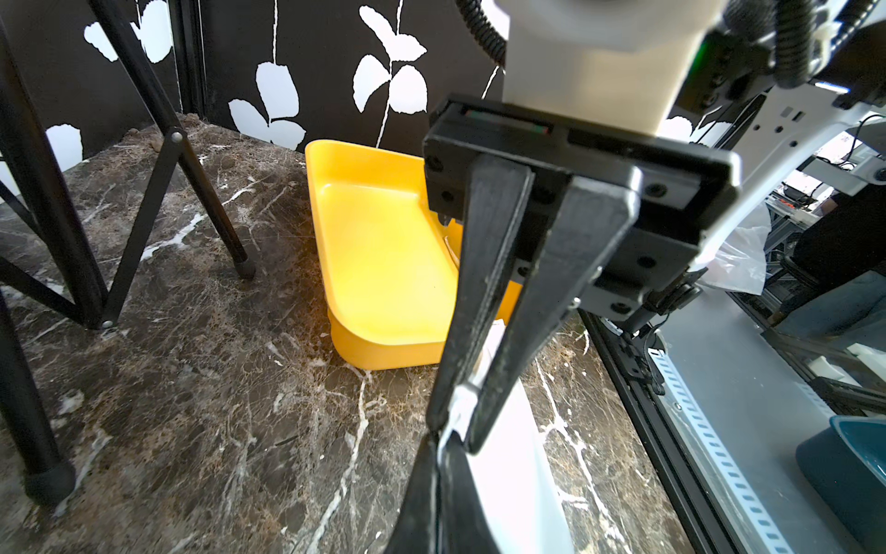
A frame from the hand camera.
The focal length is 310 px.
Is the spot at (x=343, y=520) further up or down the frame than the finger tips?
down
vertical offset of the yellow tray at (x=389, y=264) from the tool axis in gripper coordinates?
down 104 mm
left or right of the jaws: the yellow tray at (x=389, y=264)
left
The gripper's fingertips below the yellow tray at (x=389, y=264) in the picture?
yes
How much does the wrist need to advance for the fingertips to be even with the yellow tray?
about 330 mm
